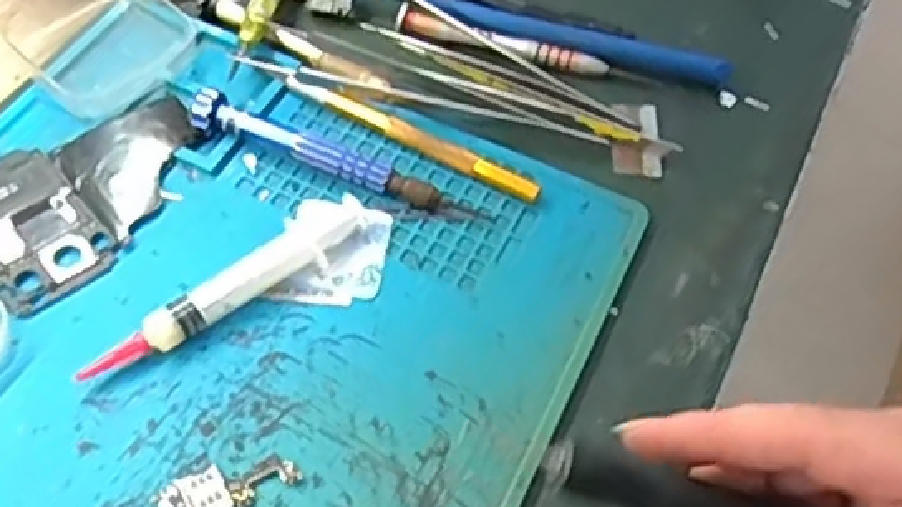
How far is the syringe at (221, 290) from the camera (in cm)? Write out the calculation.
Edge pixels: (80, 383), (357, 201)
True size ≈ 11.7 cm
Size in pixels = √((357 - 80)² + (383 - 201)²) = 331 px
Focal length ≈ 960 px
Distance from the camera = focal length · true size / size in pixels = 960 · 11.7 / 331 = 33.9 cm
